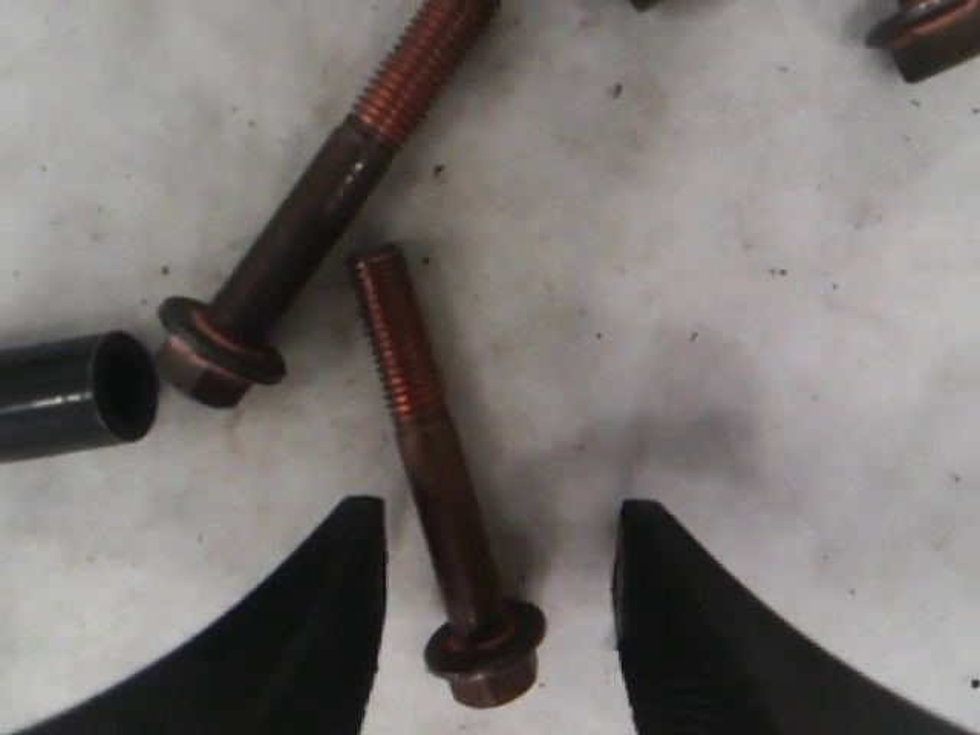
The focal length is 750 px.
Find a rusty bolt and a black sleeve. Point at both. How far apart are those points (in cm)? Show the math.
Rusty bolt: at (446, 504), depth: about 11.9 cm
Black sleeve: at (71, 395), depth: about 11.2 cm
Offset in the image plane: about 5.8 cm
Depth offset = 11.9 - 11.2 = 0.7 cm
Total distance = sqrt(offset in the image plane^2 + depth offset^2) = sqrt(5.8^2 + 0.7^2) = 5.8 cm
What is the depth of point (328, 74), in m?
0.117
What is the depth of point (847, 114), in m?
0.114
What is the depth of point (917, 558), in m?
0.127
